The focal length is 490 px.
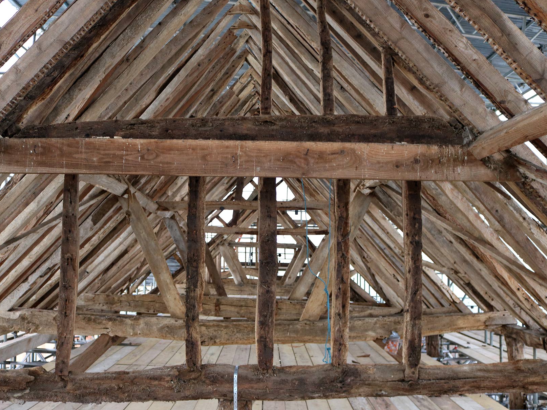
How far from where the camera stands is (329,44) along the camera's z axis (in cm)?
373

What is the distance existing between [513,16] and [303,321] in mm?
6242

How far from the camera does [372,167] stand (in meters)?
3.29

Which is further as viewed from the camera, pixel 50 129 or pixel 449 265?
pixel 449 265

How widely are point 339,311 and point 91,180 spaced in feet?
7.88

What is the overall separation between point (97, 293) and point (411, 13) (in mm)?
6023

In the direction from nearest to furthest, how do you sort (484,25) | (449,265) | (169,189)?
(484,25) < (449,265) < (169,189)

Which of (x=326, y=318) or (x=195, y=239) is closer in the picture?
(x=195, y=239)

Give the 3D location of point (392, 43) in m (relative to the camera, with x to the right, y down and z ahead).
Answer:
(0.73, -1.00, 3.03)

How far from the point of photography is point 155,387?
356 centimetres

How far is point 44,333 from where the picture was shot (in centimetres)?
668

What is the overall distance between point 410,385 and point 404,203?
4.38 ft

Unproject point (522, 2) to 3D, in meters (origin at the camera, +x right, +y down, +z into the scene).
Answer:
(1.16, -0.94, 2.29)

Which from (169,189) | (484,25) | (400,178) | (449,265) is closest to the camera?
(484,25)

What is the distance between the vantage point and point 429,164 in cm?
329

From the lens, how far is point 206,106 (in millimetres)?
6874

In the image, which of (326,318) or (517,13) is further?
(517,13)

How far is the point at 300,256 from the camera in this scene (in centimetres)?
927

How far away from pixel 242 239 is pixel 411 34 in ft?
51.4

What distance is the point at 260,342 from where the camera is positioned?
356 centimetres

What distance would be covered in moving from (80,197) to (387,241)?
3497 mm

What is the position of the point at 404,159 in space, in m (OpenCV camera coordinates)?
(0.89, -0.31, 3.31)

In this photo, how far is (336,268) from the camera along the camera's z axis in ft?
11.7
